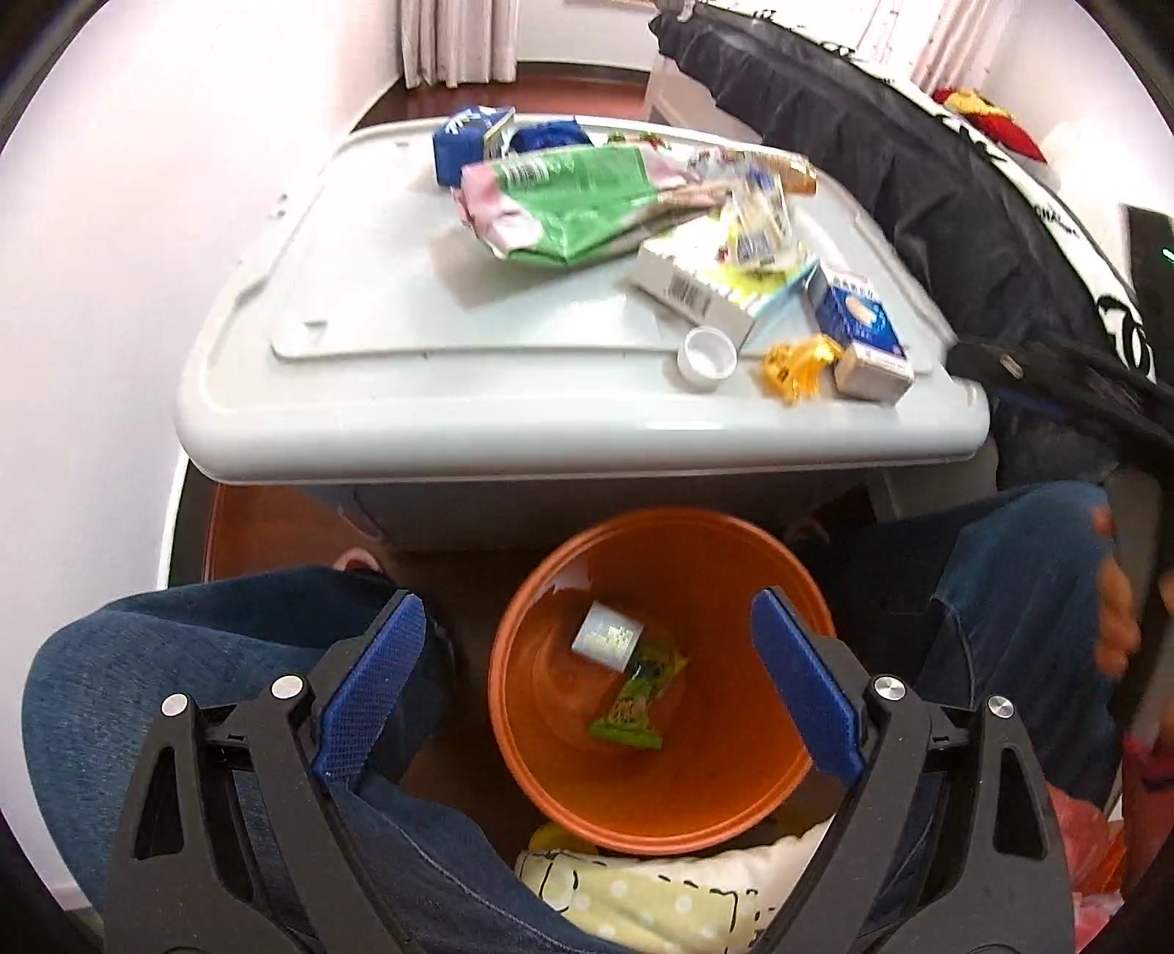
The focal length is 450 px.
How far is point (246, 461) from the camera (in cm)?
19.3
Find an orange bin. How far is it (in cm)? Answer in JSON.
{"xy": [687, 574], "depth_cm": 39.4}
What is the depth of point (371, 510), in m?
0.351
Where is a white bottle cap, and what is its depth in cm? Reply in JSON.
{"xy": [706, 359], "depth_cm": 25.0}
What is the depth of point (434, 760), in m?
0.448
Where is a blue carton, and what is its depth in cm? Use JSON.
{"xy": [470, 137], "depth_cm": 27.7}
